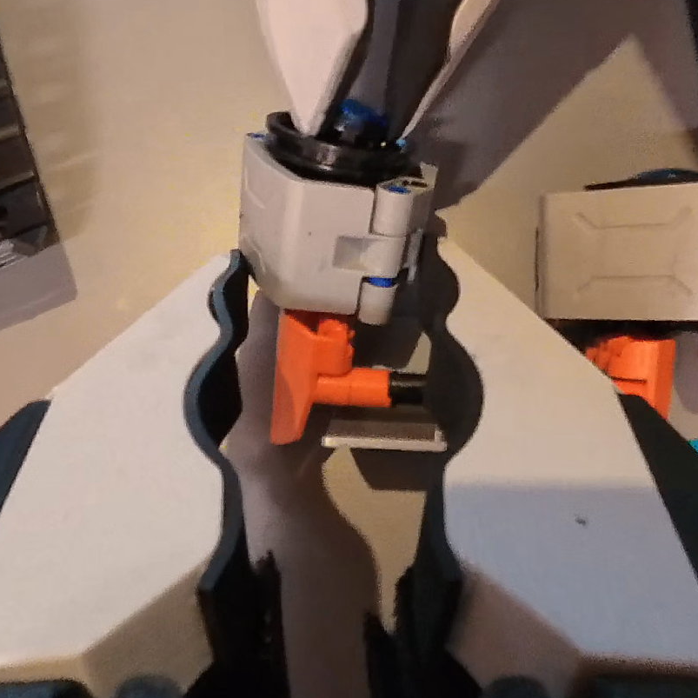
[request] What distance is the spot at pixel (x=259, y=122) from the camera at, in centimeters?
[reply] 17.5 centimeters
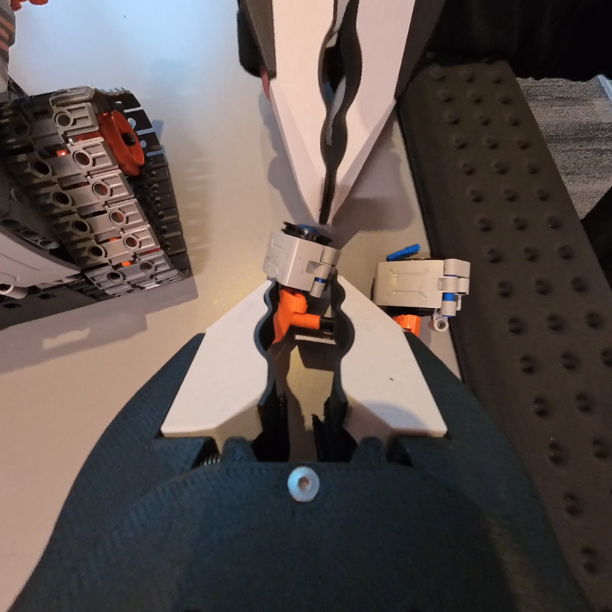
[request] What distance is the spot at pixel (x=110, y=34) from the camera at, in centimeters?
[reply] 22.8 centimeters
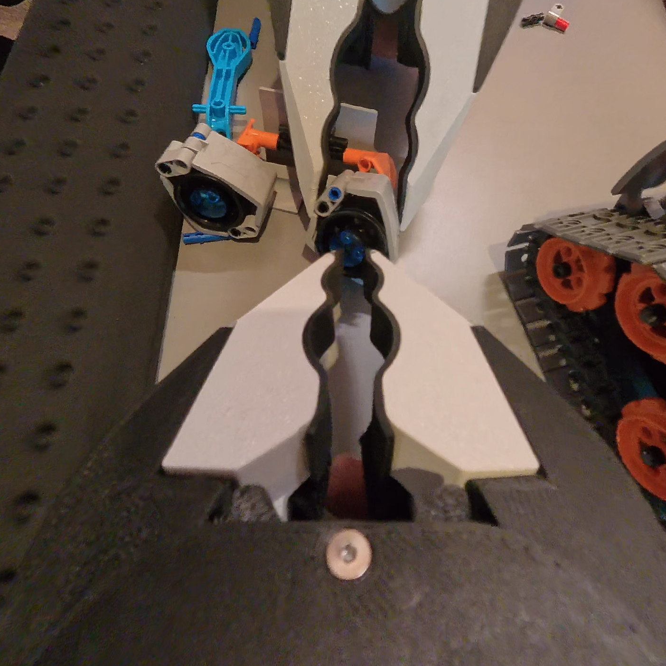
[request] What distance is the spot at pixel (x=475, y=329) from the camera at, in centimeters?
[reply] 9.3 centimeters
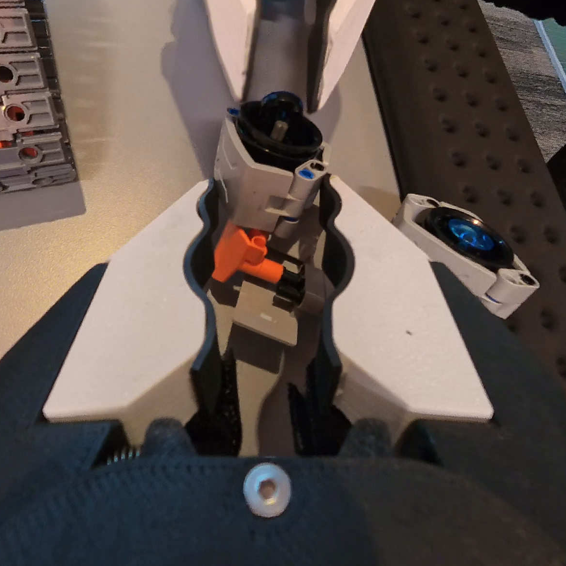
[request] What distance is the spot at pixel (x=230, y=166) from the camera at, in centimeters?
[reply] 12.5 centimeters
